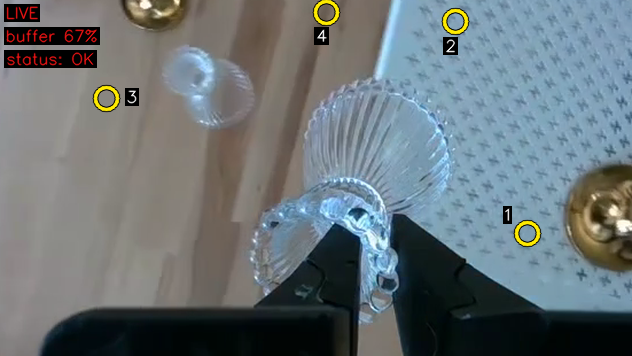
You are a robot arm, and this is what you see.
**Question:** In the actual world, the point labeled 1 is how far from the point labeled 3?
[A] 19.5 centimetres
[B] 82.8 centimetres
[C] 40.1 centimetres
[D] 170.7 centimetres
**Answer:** [C]

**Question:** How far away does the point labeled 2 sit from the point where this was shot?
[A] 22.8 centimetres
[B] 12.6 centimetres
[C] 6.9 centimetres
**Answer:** [A]

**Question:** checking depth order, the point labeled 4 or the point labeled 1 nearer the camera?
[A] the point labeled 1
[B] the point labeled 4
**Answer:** [A]

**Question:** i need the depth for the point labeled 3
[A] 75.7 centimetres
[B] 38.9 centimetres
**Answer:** [B]

